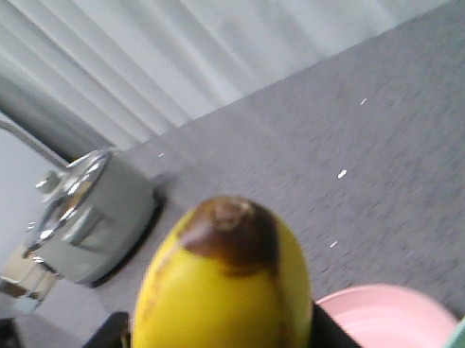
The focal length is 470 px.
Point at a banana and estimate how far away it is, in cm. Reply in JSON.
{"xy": [221, 313], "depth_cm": 8.2}
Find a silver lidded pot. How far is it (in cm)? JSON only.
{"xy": [87, 222], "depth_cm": 78.5}
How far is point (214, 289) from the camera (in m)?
0.082
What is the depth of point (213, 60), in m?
0.884
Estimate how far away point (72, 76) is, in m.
1.183
